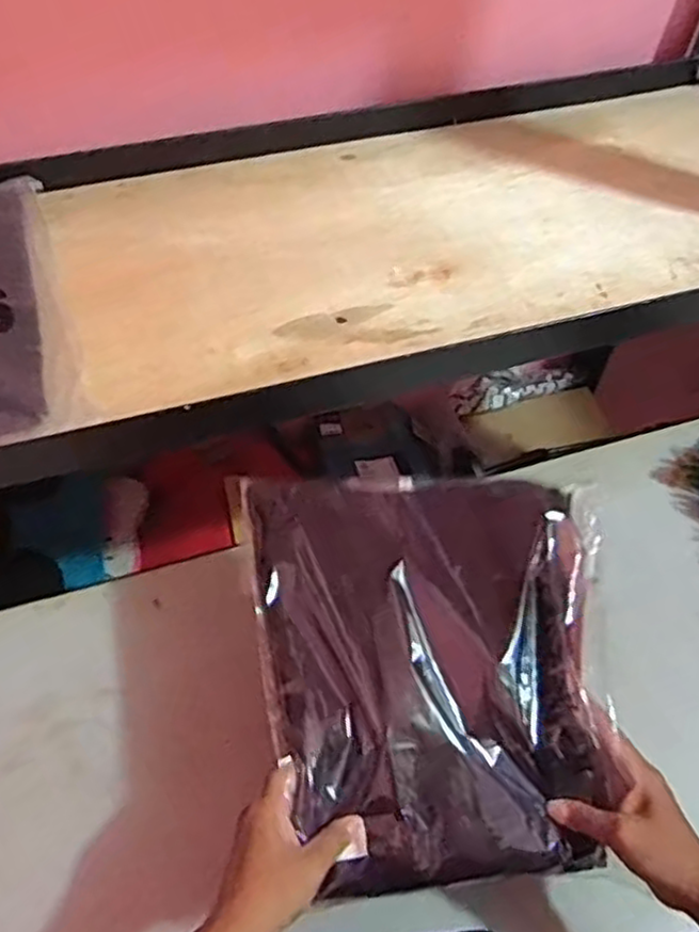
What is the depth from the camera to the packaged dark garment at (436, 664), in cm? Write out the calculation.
Edges: (434, 479), (434, 887)
Physical span across the view ≈ 31.0 cm
Apparent span = 887 - 479 = 408 px
Focal length ≈ 770 px
Depth = focal length × physical span / apparent span = 770 × 31.0 / 408 = 58.5 cm
